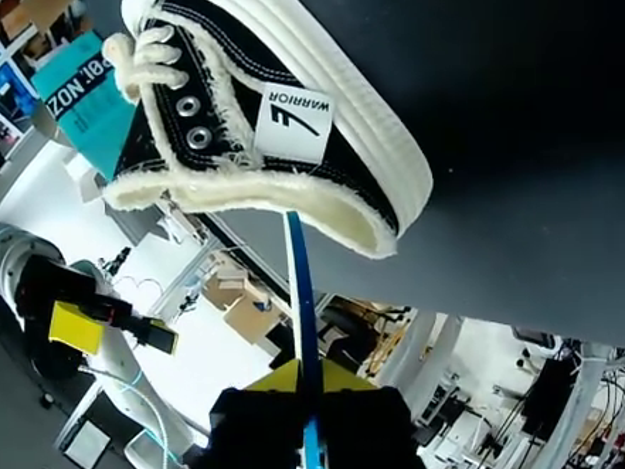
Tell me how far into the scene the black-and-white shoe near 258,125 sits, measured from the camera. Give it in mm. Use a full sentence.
In camera coordinates, the black-and-white shoe near 258,125 has a depth of 127 millimetres.
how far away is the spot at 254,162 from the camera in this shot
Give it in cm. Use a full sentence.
From the lens, the spot at 254,162 is about 12.6 centimetres away.
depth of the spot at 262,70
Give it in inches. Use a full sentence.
From where the picture was taken, the spot at 262,70 is about 5.0 inches away.
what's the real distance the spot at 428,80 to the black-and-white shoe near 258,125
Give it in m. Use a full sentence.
A string stretched from the spot at 428,80 to the black-and-white shoe near 258,125 would measure 0.082 metres.
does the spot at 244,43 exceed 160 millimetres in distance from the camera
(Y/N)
N
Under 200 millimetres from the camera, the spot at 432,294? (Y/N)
N
